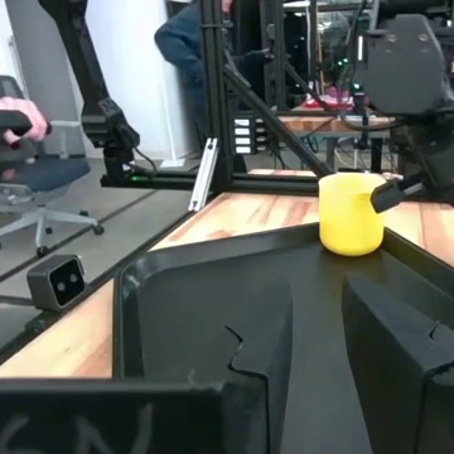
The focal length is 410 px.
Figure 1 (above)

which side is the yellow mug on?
right
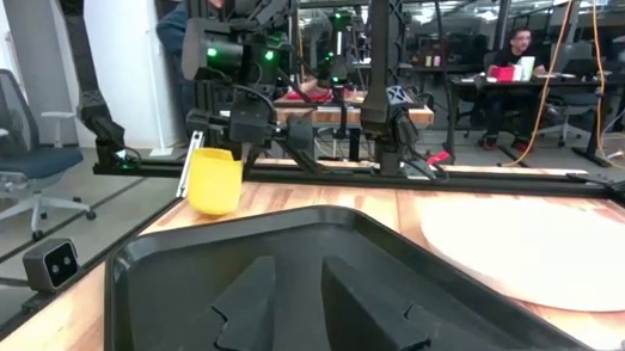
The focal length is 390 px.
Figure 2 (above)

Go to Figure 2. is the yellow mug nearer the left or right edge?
left
